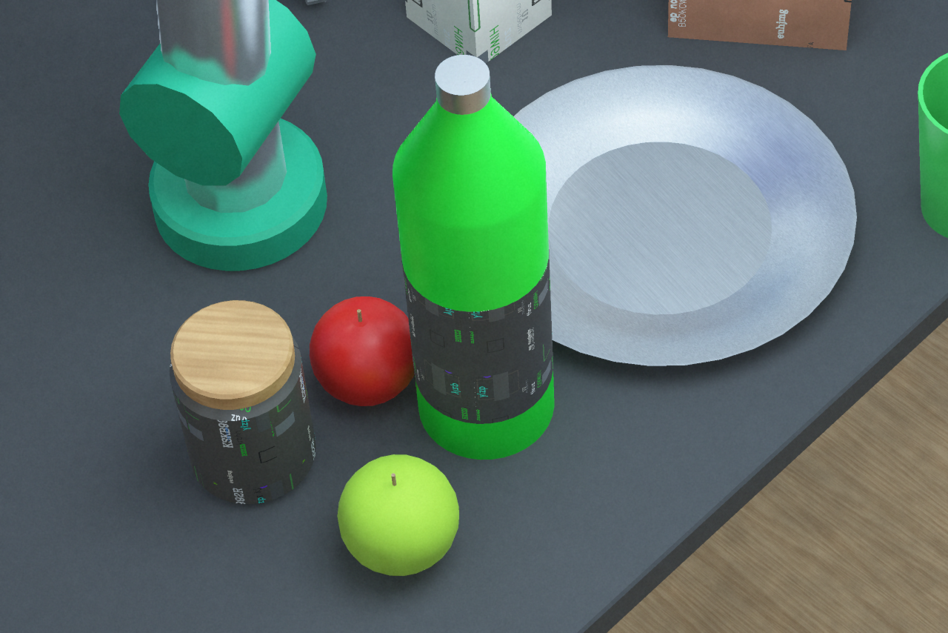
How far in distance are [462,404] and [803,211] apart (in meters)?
0.298

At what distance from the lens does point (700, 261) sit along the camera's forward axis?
1670mm

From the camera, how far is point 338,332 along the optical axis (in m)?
1.574

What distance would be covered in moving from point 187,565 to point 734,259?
419 millimetres

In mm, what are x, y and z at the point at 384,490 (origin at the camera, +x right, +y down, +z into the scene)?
(-54, 104, 1494)

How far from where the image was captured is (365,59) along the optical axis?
70.91 inches

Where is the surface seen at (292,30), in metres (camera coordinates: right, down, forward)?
(-0.117, -0.185, 1.613)

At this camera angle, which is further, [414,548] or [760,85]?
[760,85]

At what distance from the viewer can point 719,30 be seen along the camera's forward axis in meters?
1.786

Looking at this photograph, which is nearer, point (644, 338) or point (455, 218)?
point (455, 218)

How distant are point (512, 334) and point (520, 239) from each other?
0.085 metres

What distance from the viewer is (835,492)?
2.490 metres

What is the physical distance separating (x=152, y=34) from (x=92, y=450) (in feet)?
1.203

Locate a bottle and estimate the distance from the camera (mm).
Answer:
(476, 268), 1431 mm

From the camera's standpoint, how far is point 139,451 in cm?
160.2

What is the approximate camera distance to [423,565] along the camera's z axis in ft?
4.941

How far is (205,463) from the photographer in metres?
1.544
